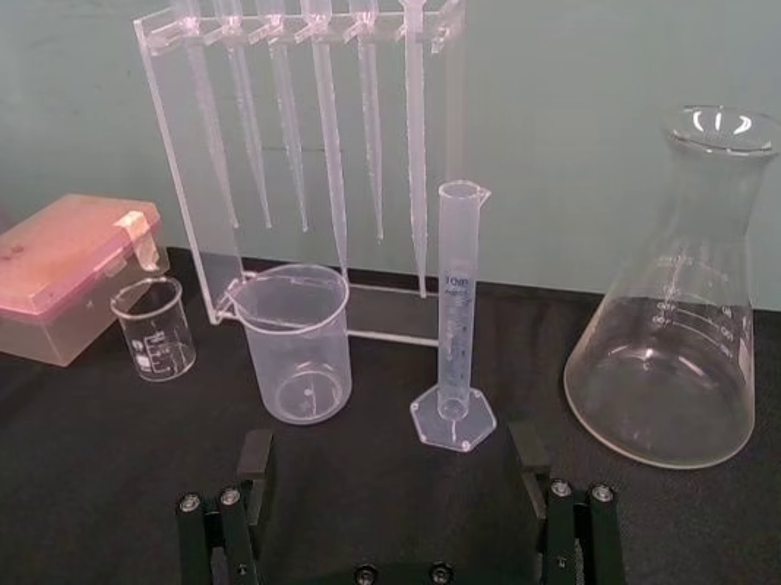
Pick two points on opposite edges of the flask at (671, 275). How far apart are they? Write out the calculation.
Real span ≈ 16.3 cm
Opposite edges: (652, 466), (689, 105)
Span in the image = √((689 - 652)² + (466 - 105)²) = 363 px
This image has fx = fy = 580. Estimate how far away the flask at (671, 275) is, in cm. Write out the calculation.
Distance from the camera = focal length · real span / span in the image = 580 · 16.3 / 363 = 26.0 cm
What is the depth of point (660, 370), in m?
0.276
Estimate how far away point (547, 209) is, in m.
0.612
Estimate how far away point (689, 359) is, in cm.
26.0
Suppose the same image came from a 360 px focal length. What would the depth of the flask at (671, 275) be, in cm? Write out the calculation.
Distance from the camera = focal length · real span / span in the image = 360 · 16.3 / 363 = 16.2 cm
